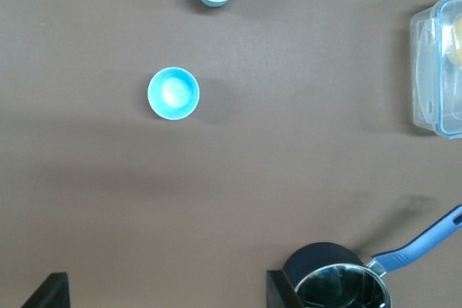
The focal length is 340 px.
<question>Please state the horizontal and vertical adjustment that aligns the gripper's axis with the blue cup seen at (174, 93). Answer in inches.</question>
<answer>0.5 in left / 4.5 in up.</answer>
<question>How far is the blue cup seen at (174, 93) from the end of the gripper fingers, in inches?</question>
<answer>17.2 in.</answer>
